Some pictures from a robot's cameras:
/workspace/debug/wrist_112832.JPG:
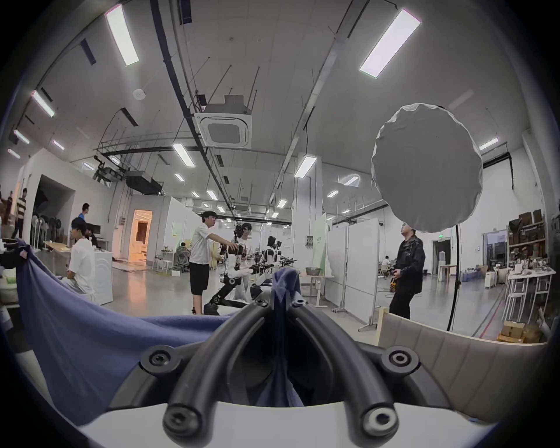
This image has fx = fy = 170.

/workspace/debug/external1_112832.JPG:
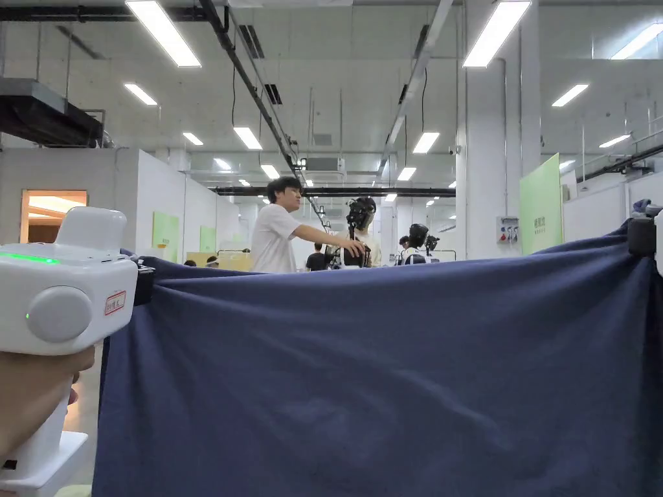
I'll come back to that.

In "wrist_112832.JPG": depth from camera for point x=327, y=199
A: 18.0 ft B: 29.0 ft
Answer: B: 29.0 ft
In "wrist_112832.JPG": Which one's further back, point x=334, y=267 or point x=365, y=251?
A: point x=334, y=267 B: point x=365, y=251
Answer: A: point x=334, y=267
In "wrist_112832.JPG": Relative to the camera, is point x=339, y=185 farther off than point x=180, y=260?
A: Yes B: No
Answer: A: Yes
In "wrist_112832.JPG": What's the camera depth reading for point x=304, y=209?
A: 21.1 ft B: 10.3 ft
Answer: A: 21.1 ft
